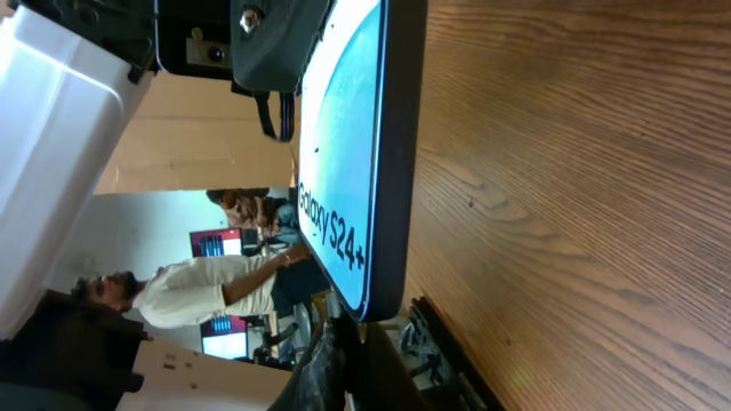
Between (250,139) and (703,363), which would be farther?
(250,139)

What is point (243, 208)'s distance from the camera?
3719mm

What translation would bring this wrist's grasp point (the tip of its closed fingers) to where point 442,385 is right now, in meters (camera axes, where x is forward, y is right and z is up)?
(0.324, 0.092, -0.172)

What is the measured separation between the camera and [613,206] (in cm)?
25.3

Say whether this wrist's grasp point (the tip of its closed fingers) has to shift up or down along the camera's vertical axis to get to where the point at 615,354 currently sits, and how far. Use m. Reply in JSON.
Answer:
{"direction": "down", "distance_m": 0.072}

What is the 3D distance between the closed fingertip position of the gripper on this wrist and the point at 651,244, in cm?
23.0

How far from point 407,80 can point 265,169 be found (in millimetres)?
761

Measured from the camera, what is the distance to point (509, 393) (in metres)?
0.366

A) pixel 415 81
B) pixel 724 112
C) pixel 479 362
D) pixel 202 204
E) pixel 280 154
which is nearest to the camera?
pixel 415 81

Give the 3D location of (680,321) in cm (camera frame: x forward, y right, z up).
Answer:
(22.1, 19.1, -7.1)

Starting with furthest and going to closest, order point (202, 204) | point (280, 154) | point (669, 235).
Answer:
point (202, 204), point (280, 154), point (669, 235)

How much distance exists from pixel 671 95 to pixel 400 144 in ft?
0.786

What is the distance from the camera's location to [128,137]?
687 millimetres

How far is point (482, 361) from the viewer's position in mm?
404

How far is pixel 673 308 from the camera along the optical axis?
0.733 feet

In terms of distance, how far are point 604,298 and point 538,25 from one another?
219 millimetres

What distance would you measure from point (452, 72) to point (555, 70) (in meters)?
0.144

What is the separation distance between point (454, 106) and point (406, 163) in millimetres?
383

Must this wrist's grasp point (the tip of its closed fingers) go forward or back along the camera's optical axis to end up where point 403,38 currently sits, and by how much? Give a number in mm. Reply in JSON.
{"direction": "back", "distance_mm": 34}

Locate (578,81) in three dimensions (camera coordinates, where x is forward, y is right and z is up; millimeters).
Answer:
(271, 160, 90)

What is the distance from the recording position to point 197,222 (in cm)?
385.6

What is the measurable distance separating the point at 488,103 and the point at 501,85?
0.96 inches

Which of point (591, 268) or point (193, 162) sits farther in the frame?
point (193, 162)

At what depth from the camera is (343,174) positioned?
0.082 meters

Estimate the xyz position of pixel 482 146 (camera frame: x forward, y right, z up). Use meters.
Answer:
(0.377, 0.123, 0.058)

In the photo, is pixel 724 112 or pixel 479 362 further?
pixel 479 362

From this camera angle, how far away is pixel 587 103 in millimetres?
266
